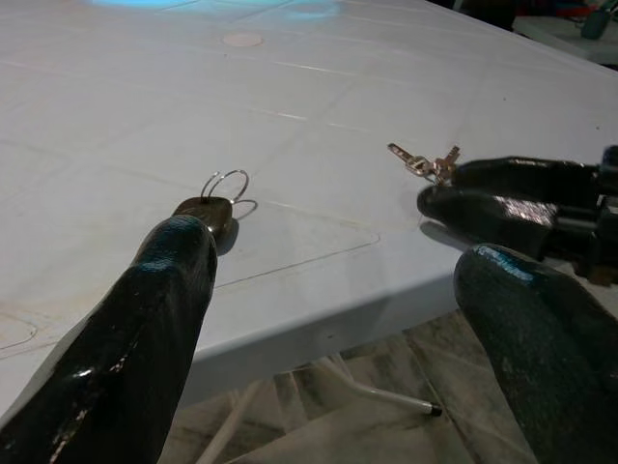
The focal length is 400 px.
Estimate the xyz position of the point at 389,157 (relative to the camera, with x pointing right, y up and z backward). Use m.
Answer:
(0.056, 0.055, -0.280)

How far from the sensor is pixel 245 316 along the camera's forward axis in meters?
0.175

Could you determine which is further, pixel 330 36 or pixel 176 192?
pixel 330 36

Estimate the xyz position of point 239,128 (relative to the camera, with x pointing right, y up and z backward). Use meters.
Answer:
(-0.055, 0.082, -0.301)

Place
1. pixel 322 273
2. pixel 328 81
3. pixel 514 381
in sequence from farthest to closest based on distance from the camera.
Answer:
pixel 328 81, pixel 322 273, pixel 514 381

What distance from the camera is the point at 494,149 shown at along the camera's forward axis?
0.294m

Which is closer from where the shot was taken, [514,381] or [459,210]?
[514,381]

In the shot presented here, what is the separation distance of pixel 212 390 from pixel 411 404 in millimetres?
763

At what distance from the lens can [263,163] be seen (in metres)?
0.266

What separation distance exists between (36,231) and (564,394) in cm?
23.5

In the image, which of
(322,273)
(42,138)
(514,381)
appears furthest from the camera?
(42,138)

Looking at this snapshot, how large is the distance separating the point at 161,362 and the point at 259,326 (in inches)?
4.18

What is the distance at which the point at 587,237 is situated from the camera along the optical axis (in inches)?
6.37

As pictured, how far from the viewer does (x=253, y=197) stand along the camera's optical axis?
0.778 feet

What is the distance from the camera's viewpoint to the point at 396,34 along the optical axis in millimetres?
514

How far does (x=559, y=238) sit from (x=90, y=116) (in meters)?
0.324

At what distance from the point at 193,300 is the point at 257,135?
228 millimetres

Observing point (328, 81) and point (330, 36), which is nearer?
point (328, 81)

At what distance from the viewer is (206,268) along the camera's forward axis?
0.304ft

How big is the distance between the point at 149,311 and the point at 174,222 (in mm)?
33

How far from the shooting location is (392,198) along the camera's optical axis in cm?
24.4

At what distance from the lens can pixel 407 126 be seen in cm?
31.7

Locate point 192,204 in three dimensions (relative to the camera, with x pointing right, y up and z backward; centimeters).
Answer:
(-6.3, 1.6, -20.8)
